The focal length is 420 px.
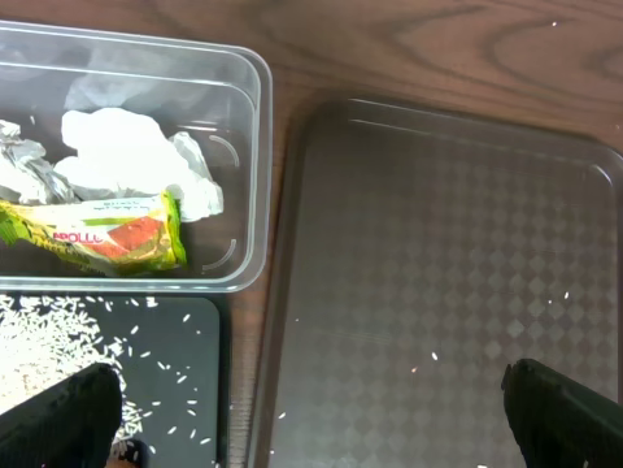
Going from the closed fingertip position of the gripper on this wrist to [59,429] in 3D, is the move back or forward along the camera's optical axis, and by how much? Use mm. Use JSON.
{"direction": "back", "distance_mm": 22}

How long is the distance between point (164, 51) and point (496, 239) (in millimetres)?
275

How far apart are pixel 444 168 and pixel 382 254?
3.51 inches

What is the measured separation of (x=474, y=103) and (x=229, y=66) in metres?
0.22

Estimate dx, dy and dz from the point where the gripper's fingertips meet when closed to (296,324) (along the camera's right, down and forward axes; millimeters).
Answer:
(-10, 32, 211)

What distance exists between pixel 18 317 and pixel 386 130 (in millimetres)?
297

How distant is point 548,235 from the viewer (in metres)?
0.35

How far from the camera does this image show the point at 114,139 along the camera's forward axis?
0.28 m

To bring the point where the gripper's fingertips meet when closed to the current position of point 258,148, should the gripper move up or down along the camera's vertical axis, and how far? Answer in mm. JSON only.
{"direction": "up", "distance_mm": 79}

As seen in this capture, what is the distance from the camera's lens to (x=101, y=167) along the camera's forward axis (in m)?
0.28

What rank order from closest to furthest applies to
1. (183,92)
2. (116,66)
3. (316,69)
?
(116,66)
(183,92)
(316,69)

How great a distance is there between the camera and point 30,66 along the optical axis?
26.8cm

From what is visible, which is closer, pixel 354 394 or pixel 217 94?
pixel 217 94

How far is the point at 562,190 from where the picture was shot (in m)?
0.35

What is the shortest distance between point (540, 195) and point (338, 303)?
195 millimetres

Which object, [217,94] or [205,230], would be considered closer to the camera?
[217,94]

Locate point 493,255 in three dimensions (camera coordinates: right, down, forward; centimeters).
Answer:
(14.6, 1.7, 33.7)

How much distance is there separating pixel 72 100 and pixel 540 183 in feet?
1.21

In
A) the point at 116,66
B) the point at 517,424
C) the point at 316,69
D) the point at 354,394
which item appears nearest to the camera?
the point at 517,424

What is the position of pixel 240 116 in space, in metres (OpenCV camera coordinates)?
(-0.047, -0.078, 0.282)

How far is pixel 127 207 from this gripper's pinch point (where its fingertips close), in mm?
207

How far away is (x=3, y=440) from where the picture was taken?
61 mm

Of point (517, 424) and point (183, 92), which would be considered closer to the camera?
point (517, 424)

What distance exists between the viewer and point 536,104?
0.36 meters

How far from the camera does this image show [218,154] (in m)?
0.32

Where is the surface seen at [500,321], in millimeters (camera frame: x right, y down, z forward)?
(148, 69, 329)

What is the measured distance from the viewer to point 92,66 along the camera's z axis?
249 mm
